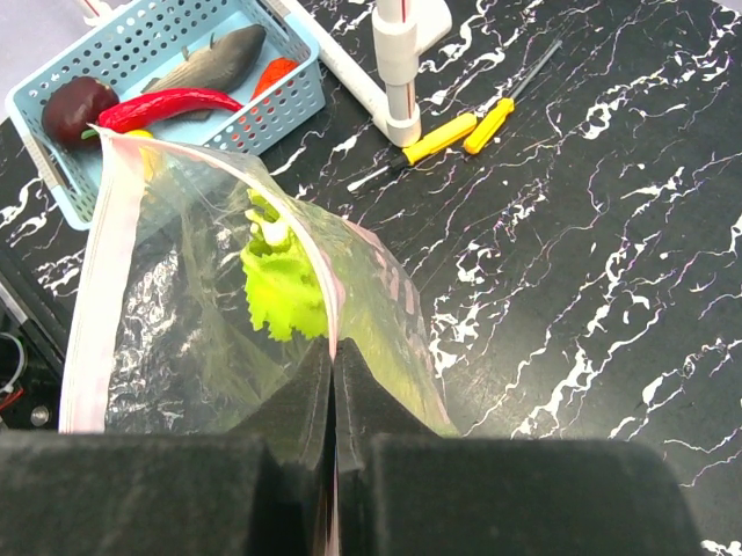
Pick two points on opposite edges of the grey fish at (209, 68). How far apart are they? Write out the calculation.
Real size ≈ 14.7 cm
Opposite edges: (141, 91), (260, 52)
Size in pixels = √((260 − 141)² + (91 − 52)²) = 125 px
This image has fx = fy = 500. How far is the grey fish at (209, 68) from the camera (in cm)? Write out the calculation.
Depth = focal length × real size ÷ size in pixels = 500 × 14.7 ÷ 125 = 58.8 cm
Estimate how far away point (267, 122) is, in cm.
51.6
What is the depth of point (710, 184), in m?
0.458
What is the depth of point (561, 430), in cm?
42.5
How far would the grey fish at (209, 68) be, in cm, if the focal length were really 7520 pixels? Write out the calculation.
Depth = focal length × real size ÷ size in pixels = 7520 × 14.7 ÷ 125 = 884.4 cm
